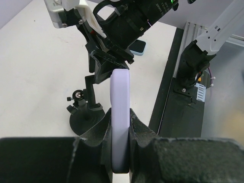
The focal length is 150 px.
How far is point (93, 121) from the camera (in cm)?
46.0
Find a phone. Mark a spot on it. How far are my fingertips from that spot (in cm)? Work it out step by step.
Where the fingertips would meet: pixel (121, 111), depth ≈ 14.9 cm
Phone: pixel (120, 87), depth ≈ 10.4 cm
Ahead = object depth - fingertip depth = 10.4 - 14.9 = -4.5 cm
Right of the fingertips ≈ 0.0 cm
Down from the fingertips ≈ -2.1 cm
Total distance = √(ahead² + right² + down²) = √((-4.5)² + 0.0² + (-2.1)²) = 5.0 cm
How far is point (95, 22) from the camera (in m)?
0.20
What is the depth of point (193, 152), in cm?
3.2
